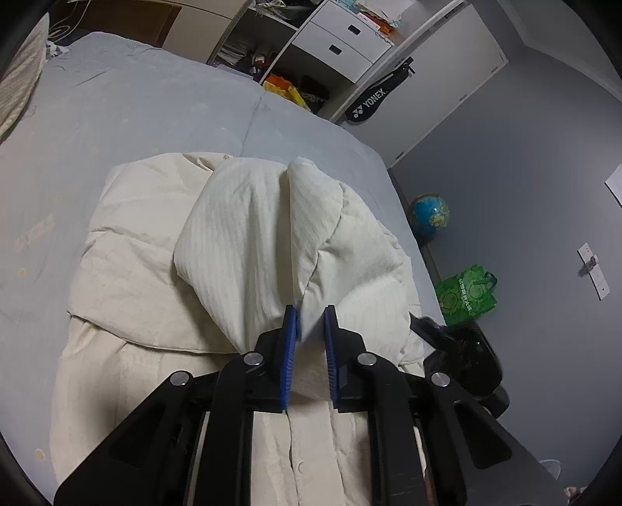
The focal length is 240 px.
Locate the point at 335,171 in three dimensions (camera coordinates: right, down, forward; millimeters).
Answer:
(71, -252, 681)

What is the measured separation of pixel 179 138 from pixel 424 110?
2271 mm

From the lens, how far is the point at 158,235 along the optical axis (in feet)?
0.674

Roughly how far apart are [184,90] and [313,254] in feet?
2.152

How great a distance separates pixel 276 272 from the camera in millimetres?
157

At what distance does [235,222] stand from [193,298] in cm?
8.3

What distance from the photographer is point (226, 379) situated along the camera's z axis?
67 mm

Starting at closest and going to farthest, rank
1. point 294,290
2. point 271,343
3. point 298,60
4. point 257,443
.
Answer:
point 271,343 < point 294,290 < point 257,443 < point 298,60

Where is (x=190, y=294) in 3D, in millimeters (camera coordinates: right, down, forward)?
(-115, 36, 204)

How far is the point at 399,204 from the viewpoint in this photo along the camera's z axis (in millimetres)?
876

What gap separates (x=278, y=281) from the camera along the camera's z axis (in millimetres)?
154

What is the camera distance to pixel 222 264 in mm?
186

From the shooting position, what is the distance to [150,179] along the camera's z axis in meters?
0.240

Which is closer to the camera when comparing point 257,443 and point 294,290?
point 294,290

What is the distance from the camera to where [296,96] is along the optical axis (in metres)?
1.327

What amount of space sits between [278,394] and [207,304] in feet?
0.436

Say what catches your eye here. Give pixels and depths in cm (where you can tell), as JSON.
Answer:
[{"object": "green bag", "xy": [466, 292], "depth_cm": 122.8}, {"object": "grey bed", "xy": [136, 109], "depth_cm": 33.6}, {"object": "globe", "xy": [429, 214], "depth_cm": 146.0}, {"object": "cream blanket", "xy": [19, 90]}, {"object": "large cream padded jacket", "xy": [163, 272], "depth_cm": 19.7}]

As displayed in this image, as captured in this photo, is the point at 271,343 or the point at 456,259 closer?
the point at 271,343
